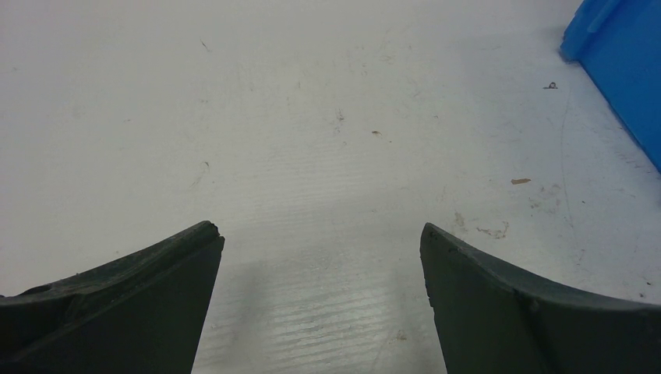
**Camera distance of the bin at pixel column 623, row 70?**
about 223mm

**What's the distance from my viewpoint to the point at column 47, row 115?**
about 243mm

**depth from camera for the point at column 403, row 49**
about 272mm

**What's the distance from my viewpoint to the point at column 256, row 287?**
about 185mm

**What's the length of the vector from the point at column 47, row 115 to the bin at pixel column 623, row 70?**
about 405mm

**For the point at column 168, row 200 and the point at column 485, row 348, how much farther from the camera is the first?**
about 119mm

